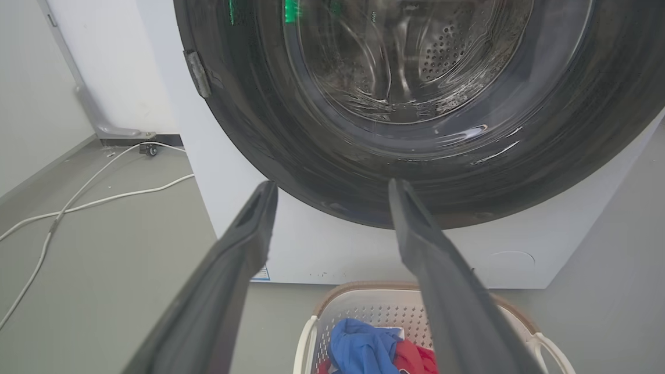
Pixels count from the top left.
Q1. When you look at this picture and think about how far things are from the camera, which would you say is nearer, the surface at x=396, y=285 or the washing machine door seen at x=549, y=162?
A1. The washing machine door seen at x=549, y=162 is closer.

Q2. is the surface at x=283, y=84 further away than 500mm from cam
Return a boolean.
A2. False

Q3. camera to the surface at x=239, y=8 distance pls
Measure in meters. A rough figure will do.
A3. It's about 0.26m away.

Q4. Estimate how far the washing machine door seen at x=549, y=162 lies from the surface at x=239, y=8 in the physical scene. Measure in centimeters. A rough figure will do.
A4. 37cm or so.

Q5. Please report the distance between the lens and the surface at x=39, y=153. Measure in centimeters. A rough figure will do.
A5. The camera is 84cm from the surface at x=39, y=153.

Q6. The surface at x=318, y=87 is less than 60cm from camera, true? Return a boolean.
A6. True

